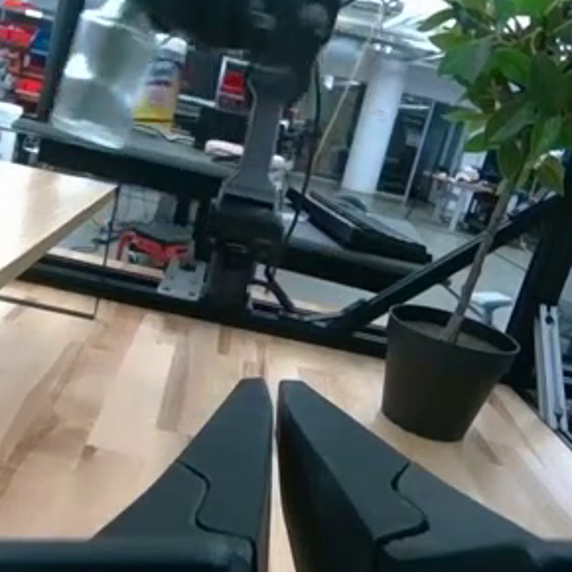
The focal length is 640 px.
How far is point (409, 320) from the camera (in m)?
0.763
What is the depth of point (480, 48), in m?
0.576
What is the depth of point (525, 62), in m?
0.566
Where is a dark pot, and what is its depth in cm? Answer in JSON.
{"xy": [444, 375], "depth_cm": 65.1}
